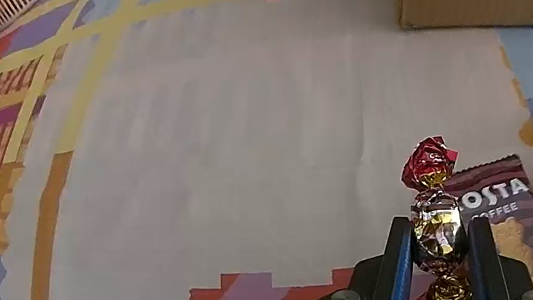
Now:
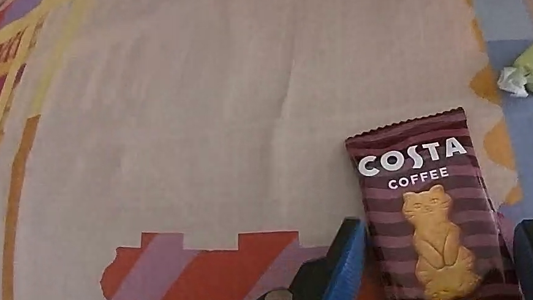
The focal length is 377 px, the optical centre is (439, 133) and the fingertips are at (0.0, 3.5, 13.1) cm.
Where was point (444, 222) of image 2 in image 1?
[520, 245]
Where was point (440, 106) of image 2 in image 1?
[498, 154]
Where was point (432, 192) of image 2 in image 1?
[508, 222]
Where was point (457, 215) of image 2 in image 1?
[529, 239]
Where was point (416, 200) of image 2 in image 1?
[497, 229]
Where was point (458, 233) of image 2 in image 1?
[532, 252]
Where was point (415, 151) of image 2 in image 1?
[488, 191]
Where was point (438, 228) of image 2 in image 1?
[517, 250]
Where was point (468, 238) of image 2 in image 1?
out of view
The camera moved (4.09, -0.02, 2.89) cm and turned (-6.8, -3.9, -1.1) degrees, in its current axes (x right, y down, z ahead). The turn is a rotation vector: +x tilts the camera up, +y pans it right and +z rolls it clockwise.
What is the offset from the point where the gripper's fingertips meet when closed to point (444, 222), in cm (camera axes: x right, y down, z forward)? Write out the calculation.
In image 1: (520, 245)
Lens distortion: small
Corrected for the turn = (520, 245) rotated by (6.8, 3.9, 1.1) degrees = (543, 201)
Shift in x = 543 - 444 = 99 px
Pixels from centre = 543 - 439 = 104 px
Depth = (focal length · move right - pixels from centre · move ahead) / shift = (377 · 4.09 - 104 · 2.89) / 99 = (1541.93 - 300.56) / 99 = 1241.37 / 99 = 12.5 cm
Right of the camera = (x - centre x) · depth / focal length = (444 - 439) · 12.5 / 377 = 0.2 cm
Down from the camera = (y - centre y) · depth / focal length = (222 - 133) · 12.5 / 377 = 3.0 cm
Offset = (right, down, depth) - fingertips = (0.2, 3.0, 12.5) - (0.0, 3.5, 13.1) = (0.2, -0.5, -0.6) cm
Between the fingers? yes
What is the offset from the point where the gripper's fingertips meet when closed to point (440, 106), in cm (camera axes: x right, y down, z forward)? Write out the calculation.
In image 1: (498, 154)
Lens distortion: small
Corrected for the turn = (498, 154) rotated by (6.8, 3.9, 1.1) degrees = (525, 111)
Shift in x = 525 - 440 = 85 px
Pixels from centre = 525 - 439 = 86 px
Depth = (focal length · move right - pixels from centre · move ahead) / shift = (377 · 4.09 - 86 · 2.89) / 85 = (1541.93 - 248.54) / 85 = 1293.39 / 85 = 15.2 cm
Right of the camera = (x - centre x) · depth / focal length = (440 - 439) · 15.2 / 377 = 0.0 cm
Down from the camera = (y - centre y) · depth / focal length = (106 - 133) · 15.2 / 377 = -1.1 cm
Offset = (right, down, depth) - fingertips = (0.0, -1.1, 15.2) - (0.0, 3.5, 13.1) = (0.0, -4.6, 2.1) cm
Between the fingers? no
